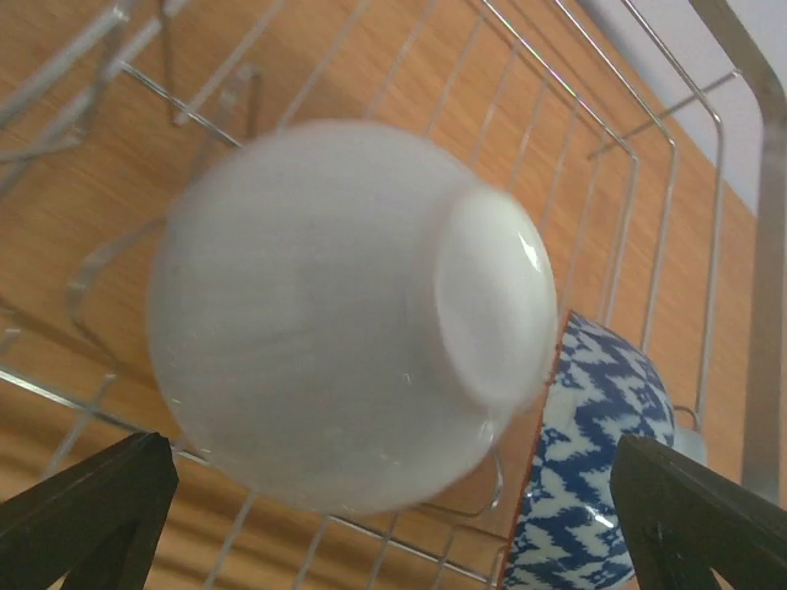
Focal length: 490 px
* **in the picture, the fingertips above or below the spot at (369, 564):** above
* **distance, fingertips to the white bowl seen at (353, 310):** 3 centimetres
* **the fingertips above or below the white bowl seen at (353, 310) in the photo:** below
